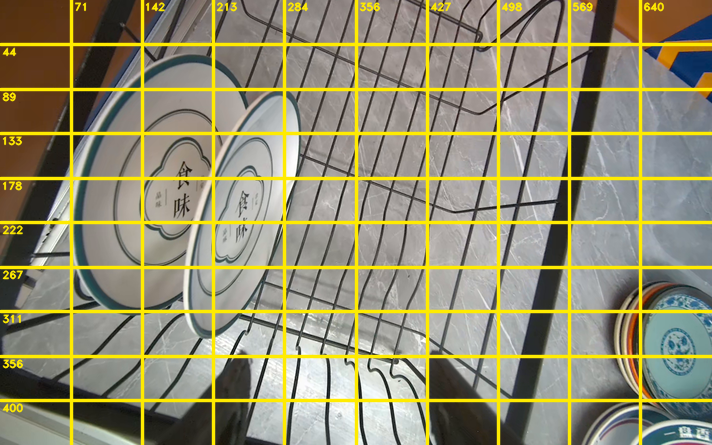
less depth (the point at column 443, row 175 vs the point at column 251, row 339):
the point at column 251, row 339
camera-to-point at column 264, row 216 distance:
25.3 centimetres
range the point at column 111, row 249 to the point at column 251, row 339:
17.6 centimetres
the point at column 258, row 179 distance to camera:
21.5 centimetres
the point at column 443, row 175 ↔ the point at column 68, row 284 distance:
42.7 centimetres
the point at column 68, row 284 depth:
25.4 centimetres
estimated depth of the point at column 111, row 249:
15.2 centimetres
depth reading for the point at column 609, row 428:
35.7 centimetres
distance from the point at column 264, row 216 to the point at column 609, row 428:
47.9 centimetres
